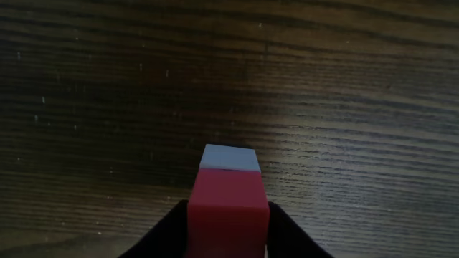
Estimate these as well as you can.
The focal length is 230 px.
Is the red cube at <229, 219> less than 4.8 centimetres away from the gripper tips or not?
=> yes
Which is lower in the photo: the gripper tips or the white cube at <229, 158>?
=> the gripper tips
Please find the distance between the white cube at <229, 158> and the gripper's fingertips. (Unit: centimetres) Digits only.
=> 2.5
